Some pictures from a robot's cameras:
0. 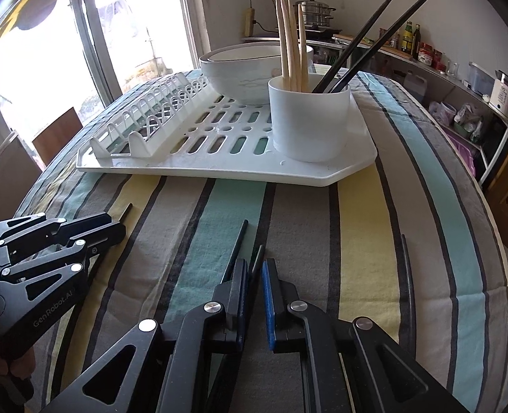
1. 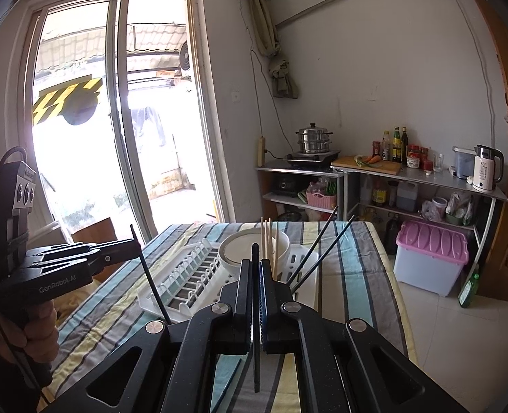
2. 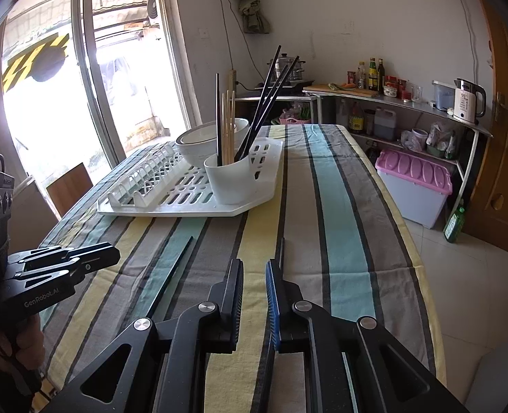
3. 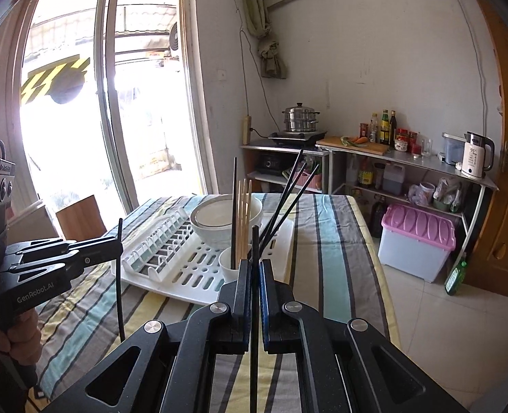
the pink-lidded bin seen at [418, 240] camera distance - 93.6 cm
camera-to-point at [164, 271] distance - 37.3 cm
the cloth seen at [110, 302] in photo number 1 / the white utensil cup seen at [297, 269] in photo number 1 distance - 47.5 cm
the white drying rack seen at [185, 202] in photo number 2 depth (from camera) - 33.7 cm
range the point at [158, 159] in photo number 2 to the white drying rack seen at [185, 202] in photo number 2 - 25.6 cm
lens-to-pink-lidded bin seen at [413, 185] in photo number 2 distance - 96.3 cm
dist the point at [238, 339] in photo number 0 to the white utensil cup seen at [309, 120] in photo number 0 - 14.2 cm
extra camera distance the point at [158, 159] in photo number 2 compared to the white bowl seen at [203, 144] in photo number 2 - 16.3 cm
